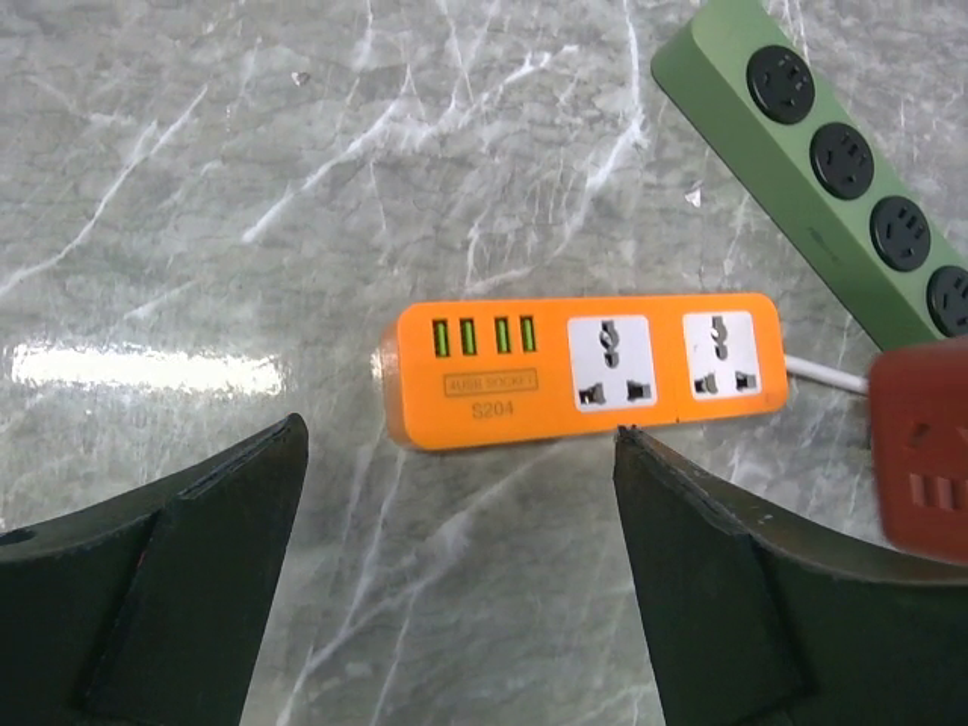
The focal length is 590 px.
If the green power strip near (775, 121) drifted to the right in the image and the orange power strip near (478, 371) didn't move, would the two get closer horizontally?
no
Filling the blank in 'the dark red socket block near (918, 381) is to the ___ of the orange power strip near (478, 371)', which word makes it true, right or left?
right
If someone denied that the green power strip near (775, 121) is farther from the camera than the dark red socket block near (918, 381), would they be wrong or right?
wrong
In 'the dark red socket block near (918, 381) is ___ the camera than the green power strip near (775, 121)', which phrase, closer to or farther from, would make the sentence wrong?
farther from
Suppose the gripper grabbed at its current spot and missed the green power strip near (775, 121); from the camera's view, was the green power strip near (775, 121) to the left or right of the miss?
right
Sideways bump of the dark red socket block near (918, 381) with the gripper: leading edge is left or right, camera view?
right
